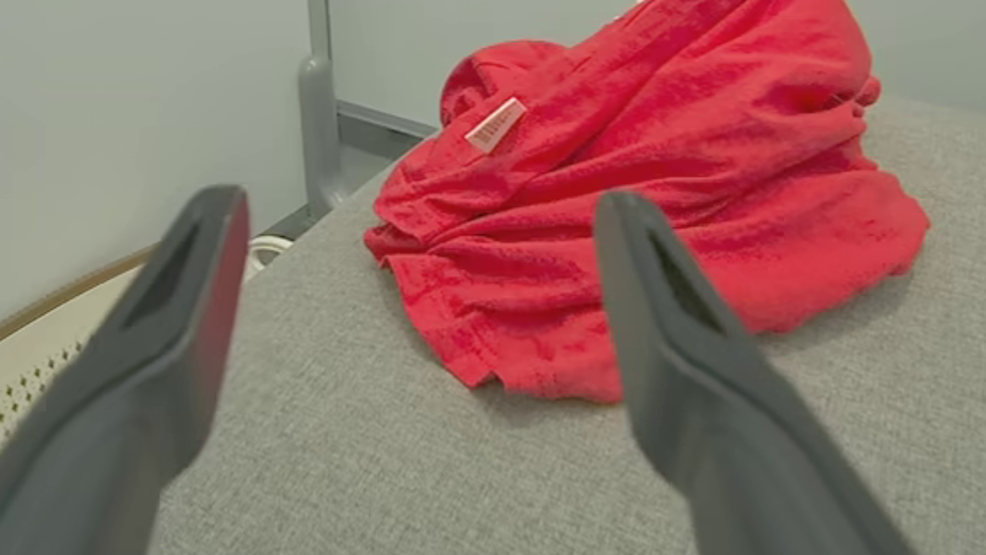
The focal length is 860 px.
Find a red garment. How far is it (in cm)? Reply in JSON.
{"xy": [697, 103], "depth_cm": 34.1}
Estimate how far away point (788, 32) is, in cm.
35.2
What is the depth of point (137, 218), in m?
0.742
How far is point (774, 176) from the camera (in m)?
0.322
